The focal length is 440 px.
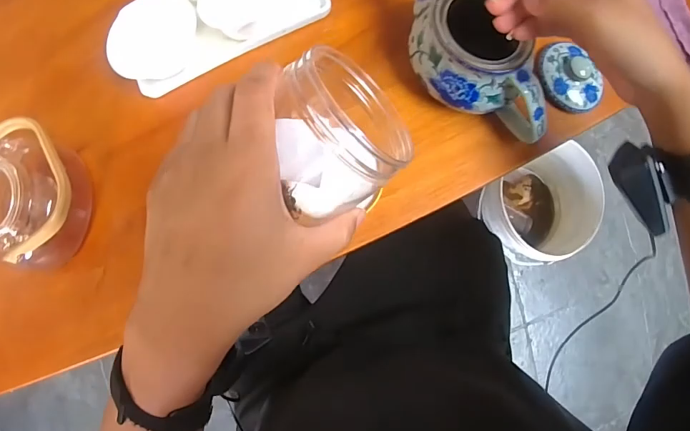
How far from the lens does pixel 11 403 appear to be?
3.587ft

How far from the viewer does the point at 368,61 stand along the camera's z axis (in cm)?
40.3

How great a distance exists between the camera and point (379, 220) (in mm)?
382

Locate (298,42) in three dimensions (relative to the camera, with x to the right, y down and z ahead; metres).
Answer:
(-0.040, -0.168, 0.403)

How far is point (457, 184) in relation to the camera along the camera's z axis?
38.5 cm

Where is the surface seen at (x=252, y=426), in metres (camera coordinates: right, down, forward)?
(-0.119, 0.296, 0.554)

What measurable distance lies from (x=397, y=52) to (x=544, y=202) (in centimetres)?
84.1

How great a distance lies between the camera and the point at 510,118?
0.36 m

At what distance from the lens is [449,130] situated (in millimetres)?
387

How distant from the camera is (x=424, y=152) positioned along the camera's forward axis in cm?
38.6

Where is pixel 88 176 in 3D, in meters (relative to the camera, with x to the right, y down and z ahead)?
(-0.251, -0.040, 0.381)

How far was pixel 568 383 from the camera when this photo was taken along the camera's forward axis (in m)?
1.04

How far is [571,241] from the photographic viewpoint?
3.280 feet
